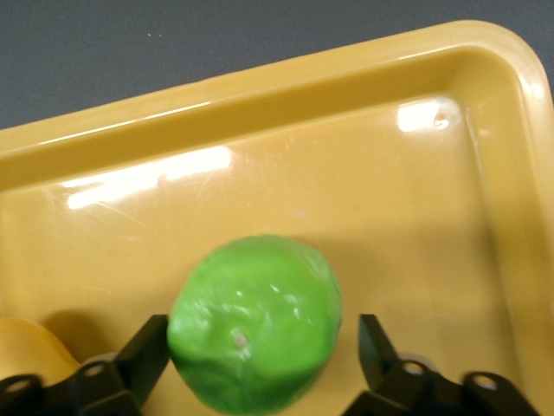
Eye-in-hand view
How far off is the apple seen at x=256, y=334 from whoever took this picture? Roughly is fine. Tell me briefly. Around 12 cm.
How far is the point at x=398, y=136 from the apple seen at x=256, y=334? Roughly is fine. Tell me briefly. Estimated: 13 cm.
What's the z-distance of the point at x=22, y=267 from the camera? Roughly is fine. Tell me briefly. Close to 19 cm.
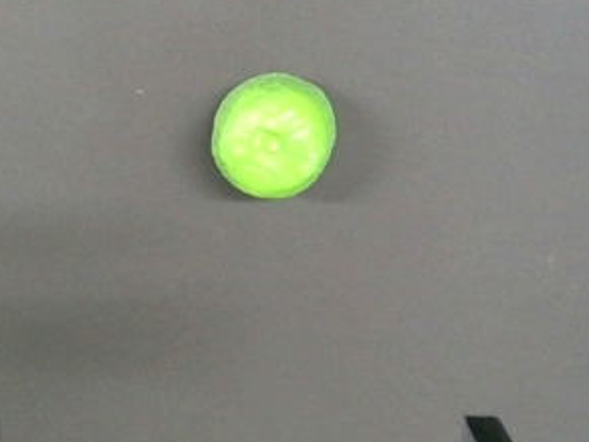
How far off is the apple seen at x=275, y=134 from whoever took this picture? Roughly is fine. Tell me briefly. Around 44 cm.
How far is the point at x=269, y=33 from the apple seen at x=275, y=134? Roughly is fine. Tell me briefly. Estimated: 9 cm.
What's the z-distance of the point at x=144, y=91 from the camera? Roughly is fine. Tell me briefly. Close to 50 cm.
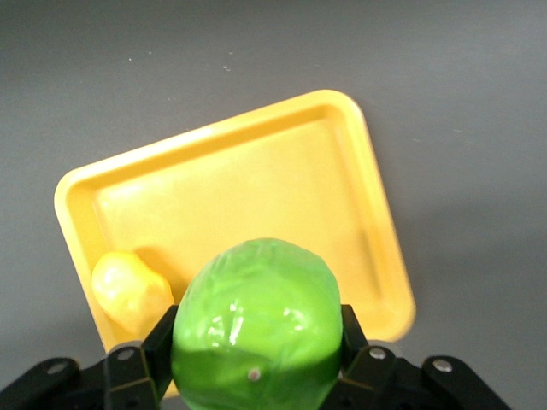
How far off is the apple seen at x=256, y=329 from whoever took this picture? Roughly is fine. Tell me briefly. Around 11 cm.
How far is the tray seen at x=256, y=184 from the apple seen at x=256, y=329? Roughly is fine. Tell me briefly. Estimated: 25 cm.
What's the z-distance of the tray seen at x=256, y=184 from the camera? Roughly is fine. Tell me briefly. Close to 35 cm.
